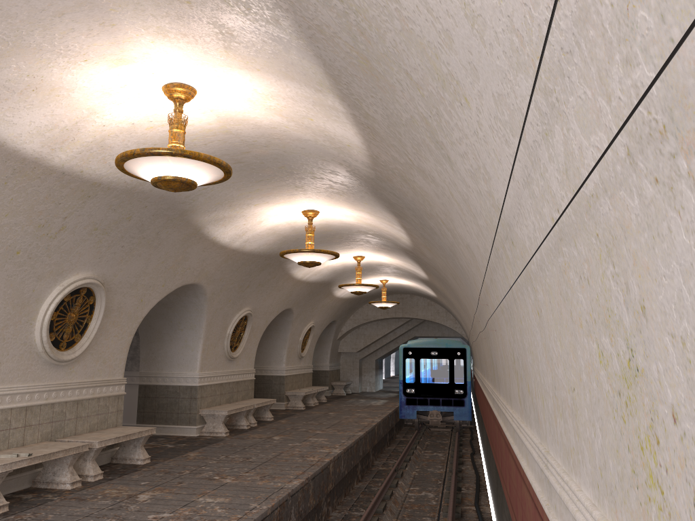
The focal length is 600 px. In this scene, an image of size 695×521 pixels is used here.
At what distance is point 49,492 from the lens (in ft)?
23.1

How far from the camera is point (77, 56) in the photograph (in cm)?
478

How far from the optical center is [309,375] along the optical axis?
2068 cm

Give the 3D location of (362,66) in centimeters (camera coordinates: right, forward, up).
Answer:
(8, 342, 111)

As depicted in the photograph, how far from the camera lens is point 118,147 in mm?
6368

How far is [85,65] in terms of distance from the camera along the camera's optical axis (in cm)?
492

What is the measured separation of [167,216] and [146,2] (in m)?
4.62

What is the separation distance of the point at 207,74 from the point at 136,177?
1.18 m

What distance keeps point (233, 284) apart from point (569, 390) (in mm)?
10719

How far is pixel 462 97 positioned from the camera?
2.14 m

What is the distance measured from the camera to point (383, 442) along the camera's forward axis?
16.7 m

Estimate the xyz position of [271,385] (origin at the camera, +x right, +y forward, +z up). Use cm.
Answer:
(-224, 1784, -371)

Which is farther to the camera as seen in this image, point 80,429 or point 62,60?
point 80,429

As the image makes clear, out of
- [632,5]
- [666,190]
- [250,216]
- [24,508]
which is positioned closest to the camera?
[632,5]

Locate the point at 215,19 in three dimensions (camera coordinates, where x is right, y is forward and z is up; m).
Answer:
(-0.90, 4.10, 1.64)

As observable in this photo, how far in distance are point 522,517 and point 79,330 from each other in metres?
6.39

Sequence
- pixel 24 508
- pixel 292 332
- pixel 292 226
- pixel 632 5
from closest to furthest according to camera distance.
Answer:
pixel 632 5 → pixel 24 508 → pixel 292 226 → pixel 292 332

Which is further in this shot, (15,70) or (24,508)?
(24,508)

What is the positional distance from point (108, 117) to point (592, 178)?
5563mm

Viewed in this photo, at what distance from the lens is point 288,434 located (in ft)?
40.2

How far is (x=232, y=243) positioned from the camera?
10.6 metres

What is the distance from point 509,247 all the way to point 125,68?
152 inches

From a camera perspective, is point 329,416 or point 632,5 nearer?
point 632,5
